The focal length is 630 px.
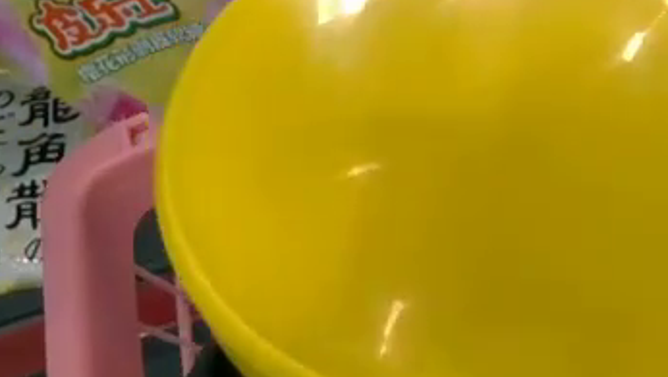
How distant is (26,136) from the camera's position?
0.46 metres

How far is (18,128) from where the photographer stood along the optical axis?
0.47m

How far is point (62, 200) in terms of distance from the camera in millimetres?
191

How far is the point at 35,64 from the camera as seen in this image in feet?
1.20

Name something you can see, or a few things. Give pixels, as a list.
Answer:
- yellow lid (483, 169)

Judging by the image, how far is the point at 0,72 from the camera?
49.0 centimetres

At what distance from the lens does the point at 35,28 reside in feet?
1.15

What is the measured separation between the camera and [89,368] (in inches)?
6.66
